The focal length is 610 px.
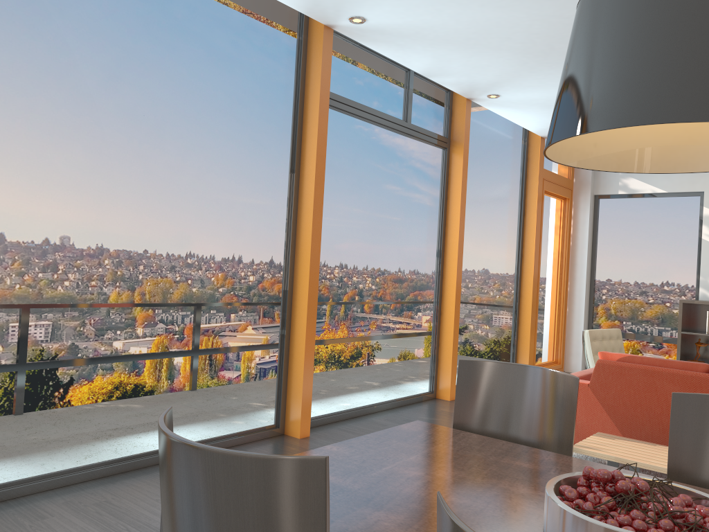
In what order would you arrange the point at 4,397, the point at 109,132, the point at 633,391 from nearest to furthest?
the point at 4,397
the point at 109,132
the point at 633,391

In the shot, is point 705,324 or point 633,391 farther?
point 705,324

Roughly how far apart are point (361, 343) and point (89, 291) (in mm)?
2578

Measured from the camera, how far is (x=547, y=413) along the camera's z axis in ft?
7.46

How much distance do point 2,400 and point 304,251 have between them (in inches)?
88.0

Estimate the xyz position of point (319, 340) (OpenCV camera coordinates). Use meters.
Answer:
(-0.29, 0.66, 5.05)

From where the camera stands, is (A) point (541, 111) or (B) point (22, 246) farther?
(A) point (541, 111)

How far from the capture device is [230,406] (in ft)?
14.3

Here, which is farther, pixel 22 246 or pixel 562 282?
pixel 562 282

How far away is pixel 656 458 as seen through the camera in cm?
337

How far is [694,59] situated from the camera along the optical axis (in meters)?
1.14

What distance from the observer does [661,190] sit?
830 centimetres

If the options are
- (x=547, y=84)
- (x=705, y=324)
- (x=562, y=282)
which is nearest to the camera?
(x=547, y=84)

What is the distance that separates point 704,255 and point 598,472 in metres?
7.62

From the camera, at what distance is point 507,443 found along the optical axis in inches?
85.9

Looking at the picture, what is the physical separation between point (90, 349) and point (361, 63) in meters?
3.27

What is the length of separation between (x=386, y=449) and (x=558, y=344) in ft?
24.1

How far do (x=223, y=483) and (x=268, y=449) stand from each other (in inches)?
133

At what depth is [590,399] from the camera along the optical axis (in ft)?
13.4

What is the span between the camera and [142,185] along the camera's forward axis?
3757mm

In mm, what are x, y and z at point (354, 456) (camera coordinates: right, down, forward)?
(-1, 615, 1924)

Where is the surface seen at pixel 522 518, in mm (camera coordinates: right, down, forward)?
(412, 632, 1507)

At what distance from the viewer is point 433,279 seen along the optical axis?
6379mm
